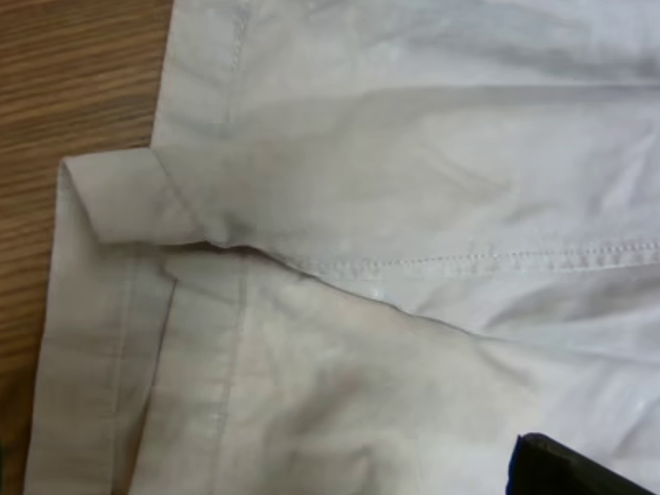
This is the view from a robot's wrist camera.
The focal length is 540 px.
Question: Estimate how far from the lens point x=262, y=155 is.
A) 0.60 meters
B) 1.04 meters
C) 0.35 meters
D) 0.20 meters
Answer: D) 0.20 meters

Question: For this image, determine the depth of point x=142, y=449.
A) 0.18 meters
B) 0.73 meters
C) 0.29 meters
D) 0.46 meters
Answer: A) 0.18 meters

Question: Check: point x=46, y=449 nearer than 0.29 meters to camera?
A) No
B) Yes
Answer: B) Yes

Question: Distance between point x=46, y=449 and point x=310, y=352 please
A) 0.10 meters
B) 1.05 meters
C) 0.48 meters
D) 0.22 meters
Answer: A) 0.10 meters

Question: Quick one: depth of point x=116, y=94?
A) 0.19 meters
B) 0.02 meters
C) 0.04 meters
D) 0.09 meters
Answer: A) 0.19 meters

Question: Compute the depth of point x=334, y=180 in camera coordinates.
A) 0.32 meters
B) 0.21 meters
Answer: B) 0.21 meters

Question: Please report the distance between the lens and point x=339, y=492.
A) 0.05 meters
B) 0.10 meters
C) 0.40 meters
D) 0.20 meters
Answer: D) 0.20 meters

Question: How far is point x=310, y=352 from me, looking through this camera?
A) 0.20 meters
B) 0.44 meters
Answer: A) 0.20 meters

